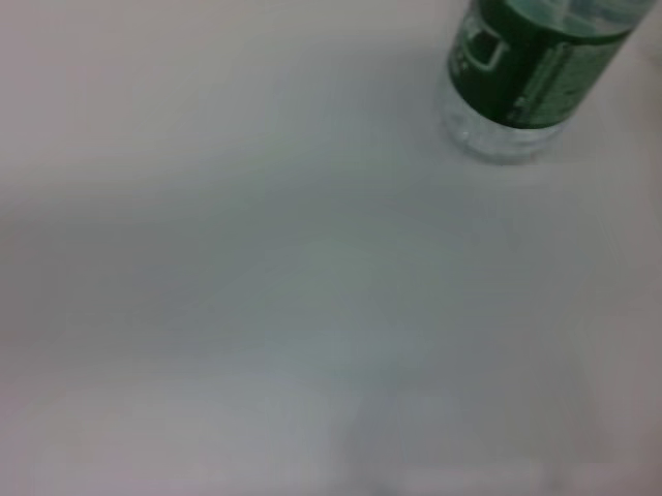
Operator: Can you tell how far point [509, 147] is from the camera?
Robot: 269 mm.
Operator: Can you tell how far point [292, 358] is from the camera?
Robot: 232 mm.
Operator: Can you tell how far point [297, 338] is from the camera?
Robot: 236 mm.
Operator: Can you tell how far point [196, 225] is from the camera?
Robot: 250 mm.
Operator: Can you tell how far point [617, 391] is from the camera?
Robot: 242 mm.
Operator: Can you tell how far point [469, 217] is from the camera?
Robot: 265 mm.
